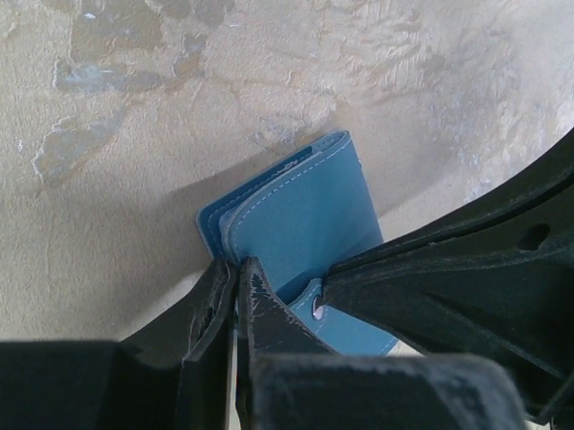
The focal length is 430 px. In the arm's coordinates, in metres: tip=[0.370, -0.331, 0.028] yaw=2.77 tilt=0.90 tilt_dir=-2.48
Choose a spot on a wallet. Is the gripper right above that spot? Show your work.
Wallet: at (293, 220)
Spot straight below the gripper: (216, 258)
Offset right in the image ≈ 0.022 m
Offset up in the image ≈ 0.015 m
Image right, in the arm's axes = (cos(yaw), sin(yaw)) = (cos(2.77), sin(2.77)) = (-0.932, 0.363)
Image up, in the arm's axes = (-sin(yaw), cos(yaw)) = (-0.363, -0.932)
Move = offset right × image right + offset up × image up = 0.022 × (-0.932, 0.363) + 0.015 × (-0.363, -0.932) = (-0.026, -0.006) m
Target = tip + move = (0.370, -0.331) + (-0.026, -0.006) = (0.344, -0.337) m
Length of the move = √((-0.026)² + (-0.006)²) = 0.027 m
Lined up (within 0.02 m)? 0.027 ≥ 0.02, so no
